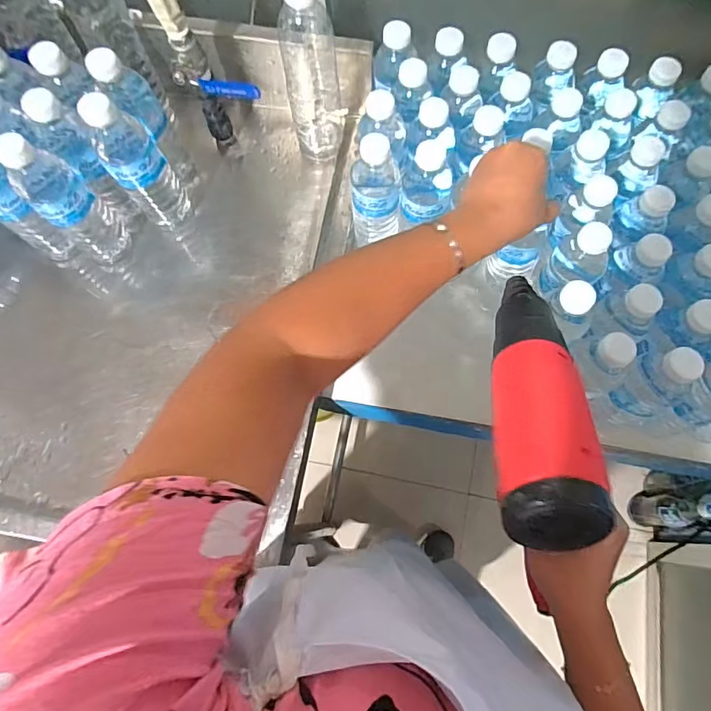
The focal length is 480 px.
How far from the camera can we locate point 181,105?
73.6cm

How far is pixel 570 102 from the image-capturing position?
1.715 ft

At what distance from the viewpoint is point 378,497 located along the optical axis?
1399 mm

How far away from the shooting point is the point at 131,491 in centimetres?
20.8

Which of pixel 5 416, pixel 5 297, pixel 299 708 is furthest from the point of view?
pixel 5 297

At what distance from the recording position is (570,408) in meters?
0.338

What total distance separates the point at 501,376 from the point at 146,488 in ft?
0.899

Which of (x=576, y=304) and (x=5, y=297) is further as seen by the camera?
(x=5, y=297)

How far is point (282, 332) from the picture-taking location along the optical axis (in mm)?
310

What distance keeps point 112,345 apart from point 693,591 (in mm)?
1790

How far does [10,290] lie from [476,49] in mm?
664

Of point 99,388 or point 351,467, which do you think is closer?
point 99,388

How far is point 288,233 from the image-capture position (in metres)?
0.677

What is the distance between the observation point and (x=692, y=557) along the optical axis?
1467mm

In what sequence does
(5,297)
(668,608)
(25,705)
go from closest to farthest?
(25,705), (5,297), (668,608)

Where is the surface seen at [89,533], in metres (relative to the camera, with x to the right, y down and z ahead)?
(-0.101, 0.069, 0.191)

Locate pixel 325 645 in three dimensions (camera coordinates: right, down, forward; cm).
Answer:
(-1.3, 12.9, 21.1)

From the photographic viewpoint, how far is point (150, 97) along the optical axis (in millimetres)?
565

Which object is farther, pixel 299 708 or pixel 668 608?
pixel 668 608

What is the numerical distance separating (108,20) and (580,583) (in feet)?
2.476

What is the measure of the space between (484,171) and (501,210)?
0.136 ft

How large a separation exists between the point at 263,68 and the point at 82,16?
0.199 meters

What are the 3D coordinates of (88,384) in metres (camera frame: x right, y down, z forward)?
(-0.313, 0.035, 0.593)
